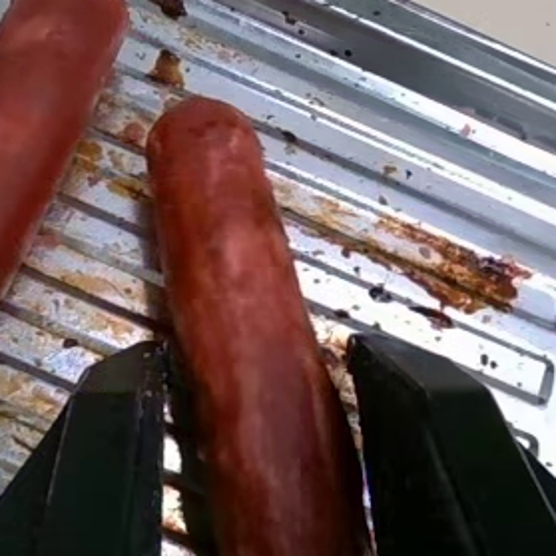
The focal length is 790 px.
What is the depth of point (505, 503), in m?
0.065
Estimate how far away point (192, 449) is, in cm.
10.6
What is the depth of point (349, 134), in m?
0.131
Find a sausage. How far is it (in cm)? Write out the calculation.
Location: (266, 439)
Edges: (204, 458), (350, 427)
Size in pixels = √((350 - 204)² + (458 - 427)²) = 149 px
Actual size ≈ 1.8 cm
Distance = focal length × actual size / size in pixels = 790 × 1.8 / 149 = 9.5 cm
